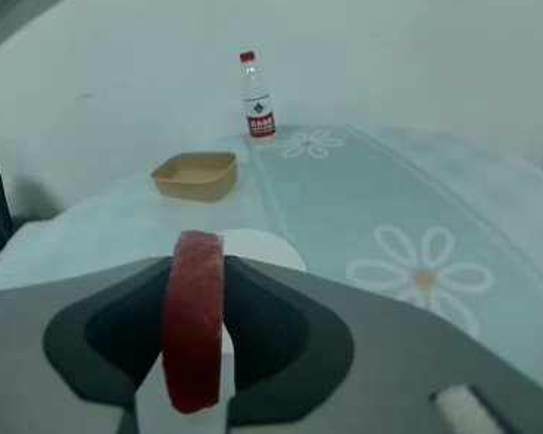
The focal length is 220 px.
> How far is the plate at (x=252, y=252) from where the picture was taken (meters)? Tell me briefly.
Approximately 0.286 m.
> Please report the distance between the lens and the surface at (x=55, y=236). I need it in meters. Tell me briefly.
Estimated at 0.313 m.
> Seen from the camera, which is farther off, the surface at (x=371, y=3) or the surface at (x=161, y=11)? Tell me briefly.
It would be the surface at (x=371, y=3).
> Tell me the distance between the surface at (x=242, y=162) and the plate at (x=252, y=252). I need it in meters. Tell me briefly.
About 0.261 m, straight-line.
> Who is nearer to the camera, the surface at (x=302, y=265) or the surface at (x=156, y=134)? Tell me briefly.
The surface at (x=302, y=265) is closer to the camera.
